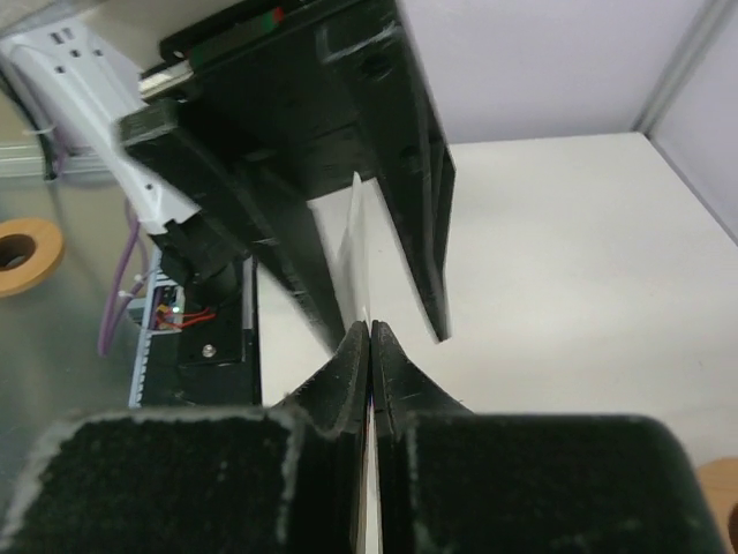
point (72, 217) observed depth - 63.8 cm
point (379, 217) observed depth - 66.5 cm
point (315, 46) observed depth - 12.8 cm
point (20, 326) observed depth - 52.9 cm
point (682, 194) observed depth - 73.0 cm
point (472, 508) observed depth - 2.9 cm
